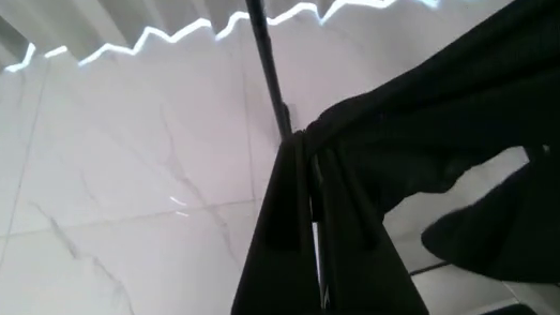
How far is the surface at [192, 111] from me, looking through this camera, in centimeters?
Looking through the camera, the surface at [192, 111] is about 117.6 cm away.

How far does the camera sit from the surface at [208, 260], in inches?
From the lens, the surface at [208, 260] is about 38.7 in away.

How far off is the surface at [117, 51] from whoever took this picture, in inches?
The range from the camera to the surface at [117, 51] is 50.3 in.

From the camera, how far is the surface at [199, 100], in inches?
Measured from the camera, the surface at [199, 100] is 46.9 in away.

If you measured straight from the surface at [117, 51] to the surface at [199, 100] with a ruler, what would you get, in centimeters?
The 3D distance between the surface at [117, 51] and the surface at [199, 100] comes to 39.4 cm.

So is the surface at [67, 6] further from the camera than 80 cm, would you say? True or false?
True.

